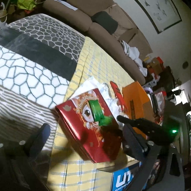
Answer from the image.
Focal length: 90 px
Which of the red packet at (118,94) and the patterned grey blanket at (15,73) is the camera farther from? The red packet.
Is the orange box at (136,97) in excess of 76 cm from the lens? Nope.
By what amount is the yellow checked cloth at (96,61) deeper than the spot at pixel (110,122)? 15 cm.
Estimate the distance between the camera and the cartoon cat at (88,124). 19 cm.
